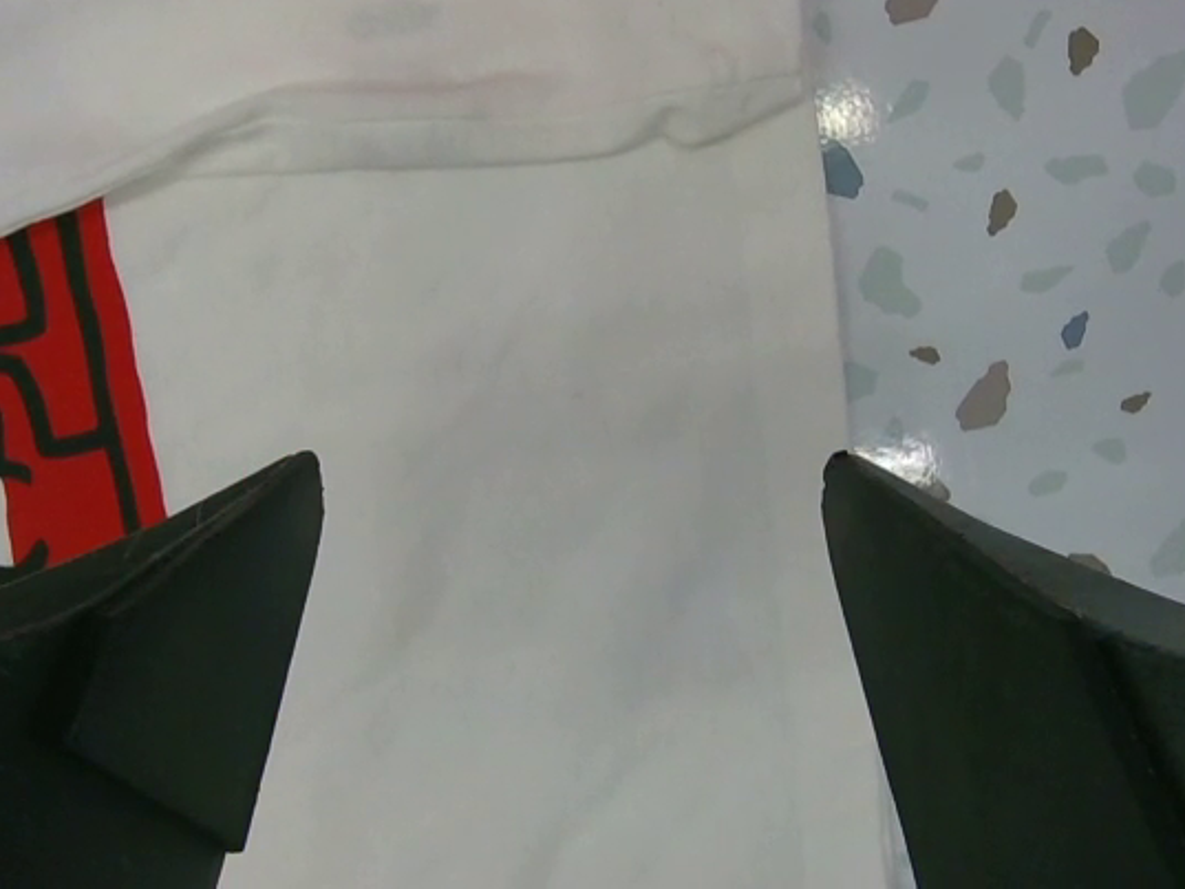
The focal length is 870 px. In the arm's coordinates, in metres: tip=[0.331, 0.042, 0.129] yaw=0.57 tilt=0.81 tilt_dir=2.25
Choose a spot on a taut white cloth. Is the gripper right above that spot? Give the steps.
Taut white cloth: at (435, 111)
Where the gripper would land: (616, 405)
Offset right in the image ≈ -0.054 m
Offset up in the image ≈ 0.088 m
Image right, in the arm's axes = (cos(yaw), sin(yaw)) = (cos(0.57), sin(0.57)) = (0.842, 0.540)
Image up, in the arm's axes = (-sin(yaw), cos(yaw)) = (-0.540, 0.842)
Move = offset right × image right + offset up × image up = -0.054 × (0.842, 0.540) + 0.088 × (-0.540, 0.842) = (-0.093, 0.045) m
Target = tip + move = (0.331, 0.042) + (-0.093, 0.045) = (0.238, 0.087) m
Distance to move = √((-0.093)² + 0.045²) = 0.103 m
Lined up (within 0.02 m)? 0.103 ≥ 0.02, so no
